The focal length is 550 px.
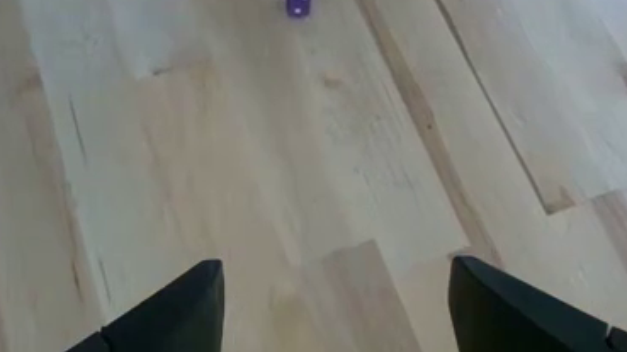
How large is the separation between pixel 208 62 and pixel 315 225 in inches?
4.23

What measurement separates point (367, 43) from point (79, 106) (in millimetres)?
160

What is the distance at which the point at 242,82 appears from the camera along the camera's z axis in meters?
0.300

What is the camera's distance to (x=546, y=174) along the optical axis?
0.959 feet

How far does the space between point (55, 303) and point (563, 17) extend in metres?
0.314

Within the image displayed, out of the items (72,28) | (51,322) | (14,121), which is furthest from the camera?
(72,28)

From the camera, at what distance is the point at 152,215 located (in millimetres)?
272

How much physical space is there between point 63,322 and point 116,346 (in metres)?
0.210

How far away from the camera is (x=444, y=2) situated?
325mm

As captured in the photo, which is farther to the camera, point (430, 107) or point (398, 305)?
point (430, 107)

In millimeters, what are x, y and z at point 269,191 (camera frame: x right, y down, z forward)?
(-23, 8, 280)

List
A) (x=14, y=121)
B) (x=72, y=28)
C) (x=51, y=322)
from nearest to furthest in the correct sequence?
(x=51, y=322) → (x=14, y=121) → (x=72, y=28)

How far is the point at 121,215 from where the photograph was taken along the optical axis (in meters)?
0.270

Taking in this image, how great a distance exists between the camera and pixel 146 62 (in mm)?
300

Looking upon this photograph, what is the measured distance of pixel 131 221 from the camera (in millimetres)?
270

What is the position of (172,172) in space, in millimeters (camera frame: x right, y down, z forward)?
(-72, -2, 280)

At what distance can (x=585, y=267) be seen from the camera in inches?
10.88

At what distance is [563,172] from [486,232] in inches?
2.16

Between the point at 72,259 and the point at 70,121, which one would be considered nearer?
the point at 72,259

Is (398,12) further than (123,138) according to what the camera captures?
Yes

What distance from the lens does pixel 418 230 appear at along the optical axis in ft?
0.911

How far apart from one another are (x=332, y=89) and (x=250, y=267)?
106 millimetres

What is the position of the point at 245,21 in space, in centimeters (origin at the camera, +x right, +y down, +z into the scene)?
(-3.8, -8.6, 31.3)
